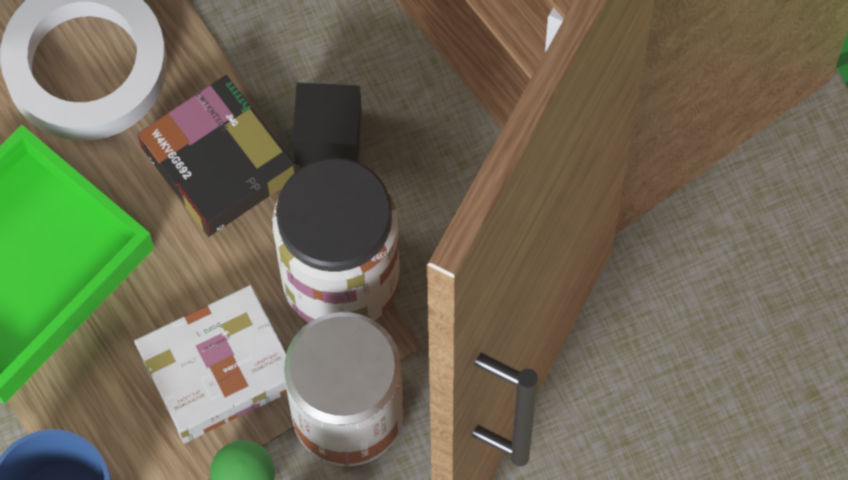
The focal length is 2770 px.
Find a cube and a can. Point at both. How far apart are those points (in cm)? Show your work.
Cube: at (326, 122), depth ≈ 187.2 cm
Can: at (344, 388), depth ≈ 173.9 cm
Gap across the image ≈ 17.4 cm
Depth gap = 187.2 - 173.9 = 13.3 cm
Total distance = sqrt(gap across the image^2 + depth gap^2) = sqrt(17.4^2 + 13.3^2) = 21.9 cm
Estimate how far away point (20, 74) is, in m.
1.906
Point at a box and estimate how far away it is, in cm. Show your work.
Pixel: (215, 363)
Edges: (158, 392), (275, 335)
Apparent size = sqrt((275 - 158)^2 + (392 - 335)^2) = 130 px
Real size ≈ 8.6 cm
Depth = focal length * real size / apparent size = 2770 * 8.6 / 130 = 183.2 cm
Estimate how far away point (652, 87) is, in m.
1.663
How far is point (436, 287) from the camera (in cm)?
131.4
